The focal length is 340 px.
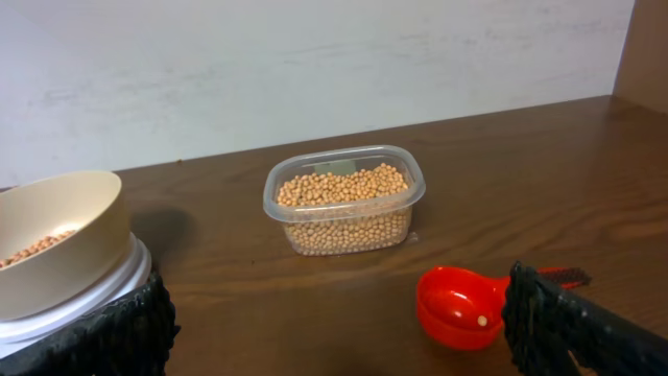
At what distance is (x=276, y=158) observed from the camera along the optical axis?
0.57m

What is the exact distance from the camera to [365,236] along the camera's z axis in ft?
1.09

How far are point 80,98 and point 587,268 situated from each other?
0.71 m

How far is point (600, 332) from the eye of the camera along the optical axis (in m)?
0.06

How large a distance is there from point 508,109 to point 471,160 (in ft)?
0.71

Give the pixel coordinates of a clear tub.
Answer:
(344, 198)

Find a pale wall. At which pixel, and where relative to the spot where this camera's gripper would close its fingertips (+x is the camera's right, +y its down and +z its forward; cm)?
[312, 63], offset (-2.9, -23.4, 45.5)

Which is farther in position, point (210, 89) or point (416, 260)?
point (210, 89)

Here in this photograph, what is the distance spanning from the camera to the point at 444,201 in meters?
0.41

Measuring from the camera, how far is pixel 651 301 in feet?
0.86

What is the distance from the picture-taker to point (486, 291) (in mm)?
264

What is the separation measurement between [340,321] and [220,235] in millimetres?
197

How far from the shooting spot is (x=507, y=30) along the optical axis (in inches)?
21.77

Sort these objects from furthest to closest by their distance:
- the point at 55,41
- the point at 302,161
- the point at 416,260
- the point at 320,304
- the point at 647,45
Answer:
the point at 647,45 > the point at 55,41 > the point at 302,161 > the point at 416,260 > the point at 320,304

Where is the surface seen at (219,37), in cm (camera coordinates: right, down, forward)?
(-17.0, -22.8, 51.7)

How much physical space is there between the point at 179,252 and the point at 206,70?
0.30 m

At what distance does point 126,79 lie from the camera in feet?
1.76

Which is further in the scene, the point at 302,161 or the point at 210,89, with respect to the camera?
the point at 210,89

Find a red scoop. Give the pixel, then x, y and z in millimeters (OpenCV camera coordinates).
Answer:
[466, 307], at (108, 97, 270)

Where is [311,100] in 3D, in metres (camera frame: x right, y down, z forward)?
(-0.033, -0.146, 0.582)
